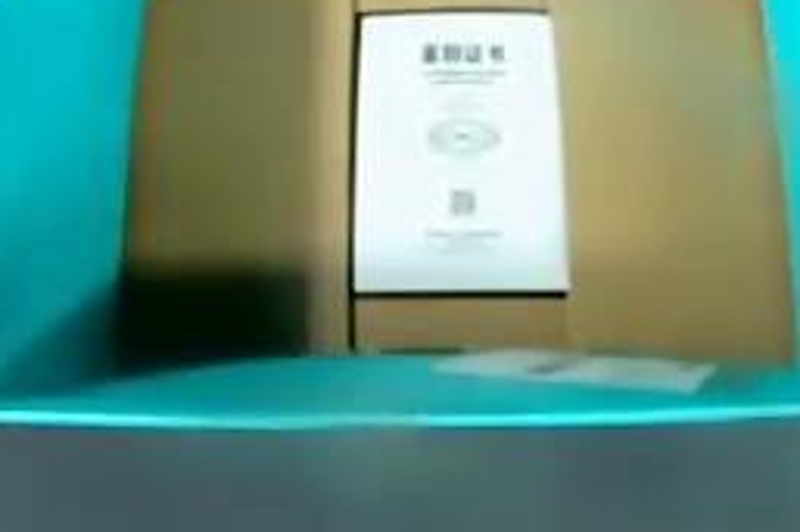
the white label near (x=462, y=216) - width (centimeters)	11.2
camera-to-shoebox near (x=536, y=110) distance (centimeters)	34.6
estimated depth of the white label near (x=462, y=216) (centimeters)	34.7
